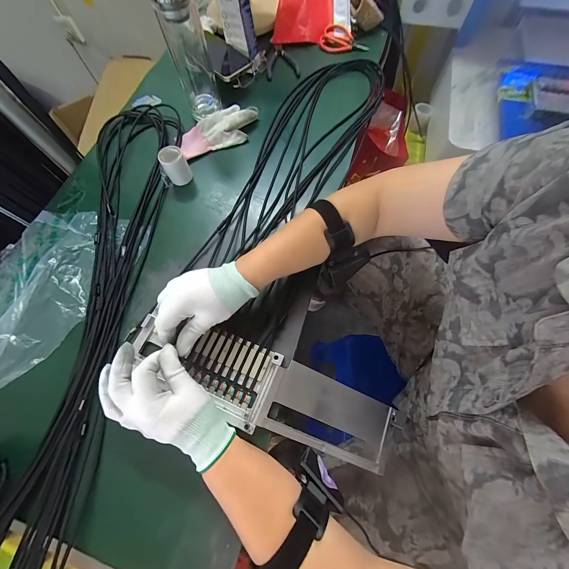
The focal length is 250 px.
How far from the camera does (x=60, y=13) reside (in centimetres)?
110.4

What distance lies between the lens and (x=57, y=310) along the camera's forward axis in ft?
1.224

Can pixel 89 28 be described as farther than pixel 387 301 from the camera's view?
Yes

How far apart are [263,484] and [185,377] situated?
0.139 metres

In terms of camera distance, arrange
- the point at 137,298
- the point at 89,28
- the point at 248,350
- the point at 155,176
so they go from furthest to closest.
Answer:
the point at 89,28, the point at 155,176, the point at 137,298, the point at 248,350

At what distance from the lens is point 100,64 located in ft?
4.035

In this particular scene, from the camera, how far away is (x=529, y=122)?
0.520m

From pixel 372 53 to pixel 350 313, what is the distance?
0.747 metres

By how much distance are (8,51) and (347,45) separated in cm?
169.7

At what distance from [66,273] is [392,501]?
0.628 metres

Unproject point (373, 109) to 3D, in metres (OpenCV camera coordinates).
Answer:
(0.181, -0.357, 0.513)

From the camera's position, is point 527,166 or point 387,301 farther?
point 387,301

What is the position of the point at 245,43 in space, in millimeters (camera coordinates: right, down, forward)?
(-83, -503, 527)

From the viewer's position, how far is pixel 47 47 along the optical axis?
1197 millimetres

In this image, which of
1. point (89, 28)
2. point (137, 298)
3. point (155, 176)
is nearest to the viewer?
point (137, 298)

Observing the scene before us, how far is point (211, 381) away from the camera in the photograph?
33.4 cm

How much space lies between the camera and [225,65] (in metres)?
0.554

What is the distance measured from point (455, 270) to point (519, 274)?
2.61 inches

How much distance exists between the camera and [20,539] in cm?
27.9

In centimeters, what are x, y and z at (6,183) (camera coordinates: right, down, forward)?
(-50.6, -18.3, 45.8)

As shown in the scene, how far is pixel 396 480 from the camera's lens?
41.2 cm

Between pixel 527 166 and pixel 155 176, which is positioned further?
pixel 155 176

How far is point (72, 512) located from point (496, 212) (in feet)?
1.779
